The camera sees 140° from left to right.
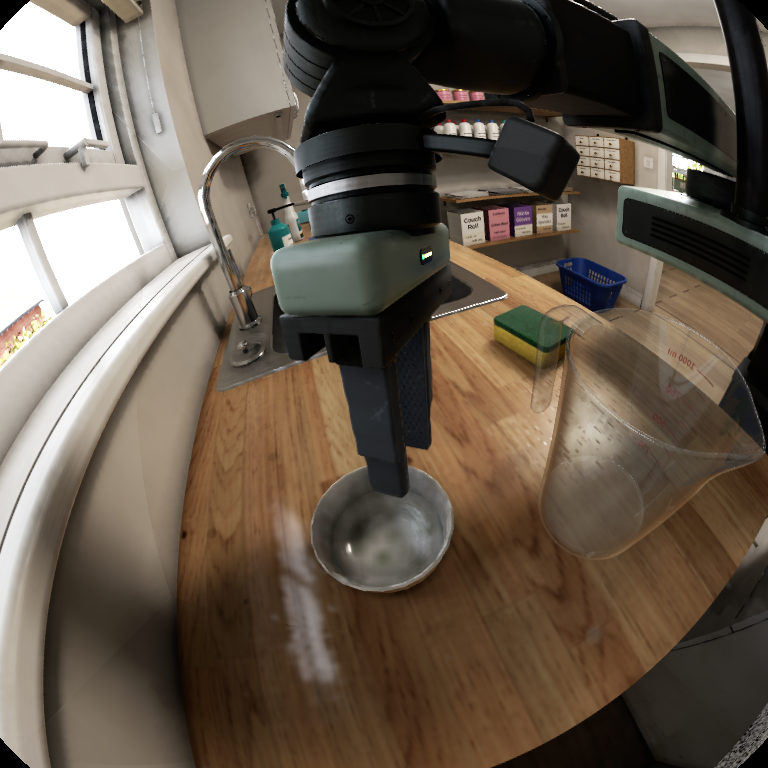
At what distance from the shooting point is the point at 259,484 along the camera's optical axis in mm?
291

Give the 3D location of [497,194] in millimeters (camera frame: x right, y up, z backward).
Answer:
(804, 1343, -1853)

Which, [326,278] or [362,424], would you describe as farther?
[362,424]

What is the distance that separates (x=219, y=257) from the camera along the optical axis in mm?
498

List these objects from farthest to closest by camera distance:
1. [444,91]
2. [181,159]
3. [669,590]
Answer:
1. [444,91]
2. [181,159]
3. [669,590]

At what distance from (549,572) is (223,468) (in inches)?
13.14

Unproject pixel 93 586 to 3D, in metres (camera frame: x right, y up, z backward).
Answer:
(-0.199, -0.139, -0.116)

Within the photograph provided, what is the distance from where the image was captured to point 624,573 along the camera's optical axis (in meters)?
0.155

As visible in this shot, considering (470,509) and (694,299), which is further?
(694,299)

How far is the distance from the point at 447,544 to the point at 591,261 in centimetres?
286.2

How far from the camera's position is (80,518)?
0.134 m

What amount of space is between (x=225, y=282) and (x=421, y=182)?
767 mm

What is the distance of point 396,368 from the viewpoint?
15.2cm

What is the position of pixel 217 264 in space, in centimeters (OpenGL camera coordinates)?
(-42.2, 30.3, -68.1)

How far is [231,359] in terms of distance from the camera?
0.490 metres

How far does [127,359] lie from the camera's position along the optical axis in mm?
205

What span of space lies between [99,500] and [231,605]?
137 millimetres

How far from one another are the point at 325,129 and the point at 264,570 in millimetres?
297

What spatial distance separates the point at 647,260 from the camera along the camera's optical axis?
1727 mm

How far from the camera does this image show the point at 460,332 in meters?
0.434

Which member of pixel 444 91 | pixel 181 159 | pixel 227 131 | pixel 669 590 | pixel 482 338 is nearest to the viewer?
pixel 669 590

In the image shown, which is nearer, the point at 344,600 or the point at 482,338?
the point at 344,600

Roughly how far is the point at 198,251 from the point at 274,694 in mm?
792
